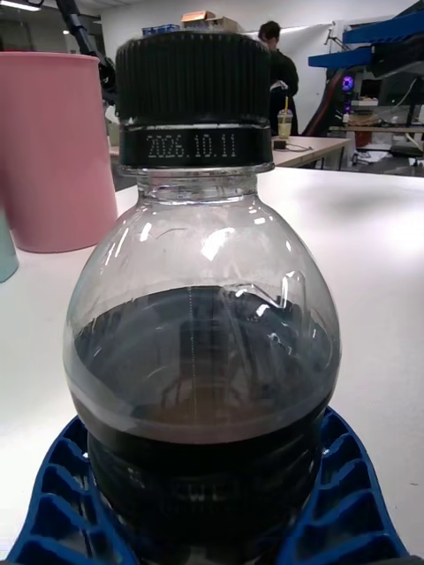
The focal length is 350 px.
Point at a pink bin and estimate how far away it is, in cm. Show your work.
Position in the image: (56, 175)
Edges: (41, 53), (66, 250)
Span in the image = √((66 - 41)² + (250 - 53)²) = 199 px
Physical span ≈ 21.9 cm
Depth = focal length × physical span / span in the image = 350 × 21.9 / 199 = 38.5 cm
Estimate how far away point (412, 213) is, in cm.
54.7
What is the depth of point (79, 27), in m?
0.78
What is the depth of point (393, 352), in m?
0.26
